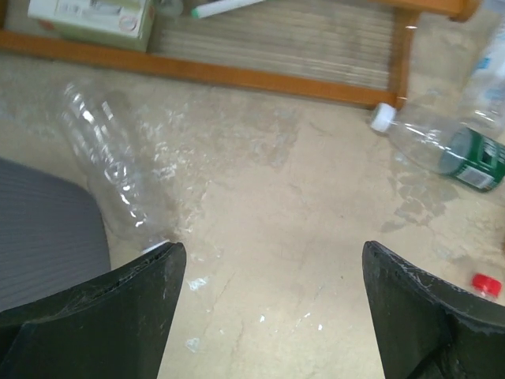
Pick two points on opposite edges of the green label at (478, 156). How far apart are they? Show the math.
Actual size ~ 5.8 cm
Edges: (465, 184), (488, 138)
Size in pixels = sqrt((488 - 465)**2 + (184 - 138)**2) = 51 px
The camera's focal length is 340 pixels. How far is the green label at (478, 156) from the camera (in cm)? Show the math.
Distance = focal length * actual size / size in pixels = 340 * 5.8 / 51 = 38.7 cm
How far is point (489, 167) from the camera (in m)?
0.39
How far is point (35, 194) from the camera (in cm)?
26.7
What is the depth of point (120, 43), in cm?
37.4
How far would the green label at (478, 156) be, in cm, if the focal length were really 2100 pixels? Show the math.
Distance = focal length * actual size / size in pixels = 2100 * 5.8 / 51 = 238.8 cm
